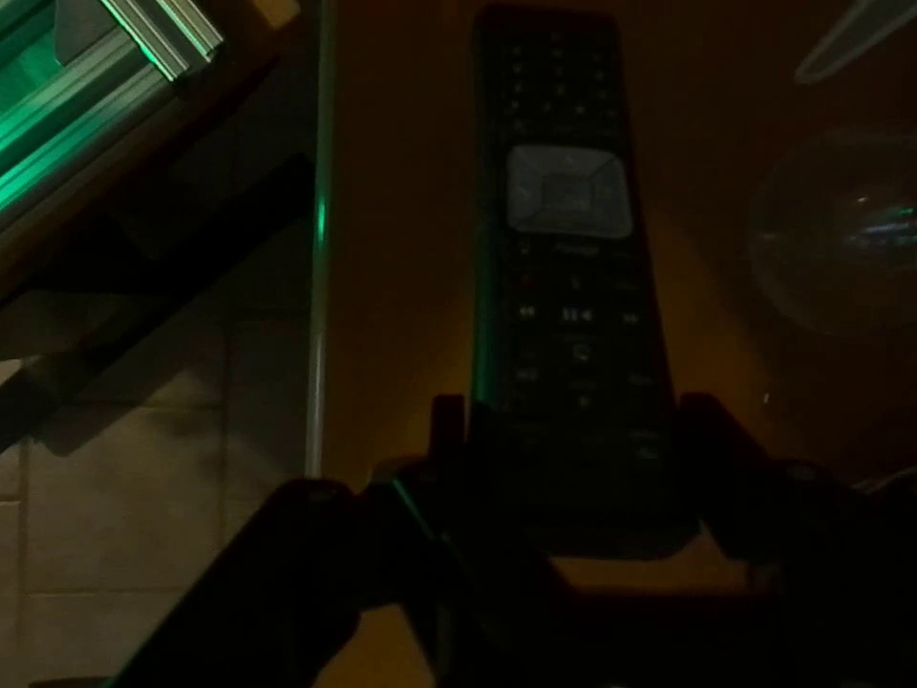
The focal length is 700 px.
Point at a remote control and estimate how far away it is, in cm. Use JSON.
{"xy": [572, 385], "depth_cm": 15.5}
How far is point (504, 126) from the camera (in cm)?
19.7
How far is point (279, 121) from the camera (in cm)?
111.9
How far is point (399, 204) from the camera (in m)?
0.315
